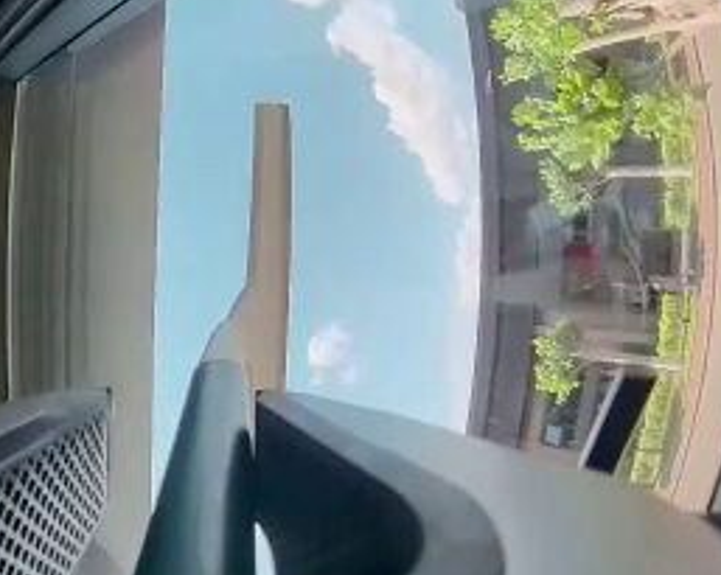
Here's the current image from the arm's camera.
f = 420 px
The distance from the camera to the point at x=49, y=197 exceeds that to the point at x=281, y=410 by 382 millimeters.
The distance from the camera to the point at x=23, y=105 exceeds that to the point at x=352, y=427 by 343 millimeters.
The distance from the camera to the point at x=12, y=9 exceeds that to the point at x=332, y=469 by 171 millimeters.
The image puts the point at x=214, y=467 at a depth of 91 millimeters.
